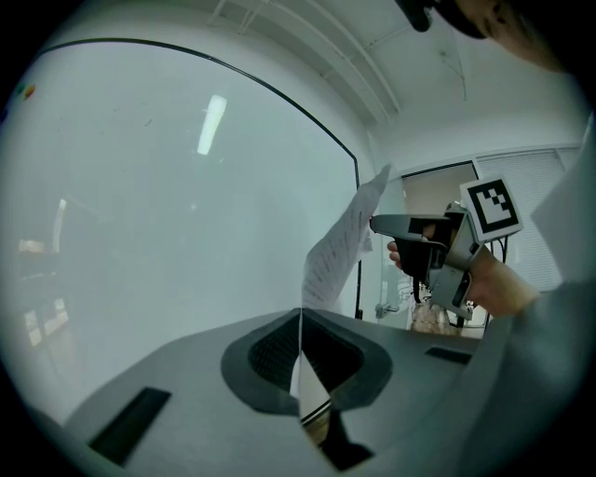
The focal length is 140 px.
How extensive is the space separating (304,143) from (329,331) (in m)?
0.368

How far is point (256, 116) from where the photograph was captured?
217 mm

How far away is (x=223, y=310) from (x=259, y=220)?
0.463ft

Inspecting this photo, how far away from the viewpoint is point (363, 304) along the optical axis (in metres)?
0.608

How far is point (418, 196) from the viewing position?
5.243 ft

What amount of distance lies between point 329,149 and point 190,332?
0.506 m

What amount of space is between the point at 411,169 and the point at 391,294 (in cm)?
149.2

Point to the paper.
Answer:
[340,247]

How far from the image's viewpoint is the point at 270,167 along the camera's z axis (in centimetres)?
23.3

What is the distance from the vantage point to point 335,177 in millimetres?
376

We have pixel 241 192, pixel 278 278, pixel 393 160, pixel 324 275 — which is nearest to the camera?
pixel 324 275

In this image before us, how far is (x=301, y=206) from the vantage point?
0.275 m

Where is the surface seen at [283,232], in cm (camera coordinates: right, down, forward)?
(-2.8, -1.1, 24.2)

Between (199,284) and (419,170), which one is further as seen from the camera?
(419,170)

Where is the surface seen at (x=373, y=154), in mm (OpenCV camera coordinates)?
(540, -615, 861)

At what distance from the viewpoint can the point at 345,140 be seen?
3.933ft

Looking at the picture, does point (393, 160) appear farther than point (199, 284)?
Yes

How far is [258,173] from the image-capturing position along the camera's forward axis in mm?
216
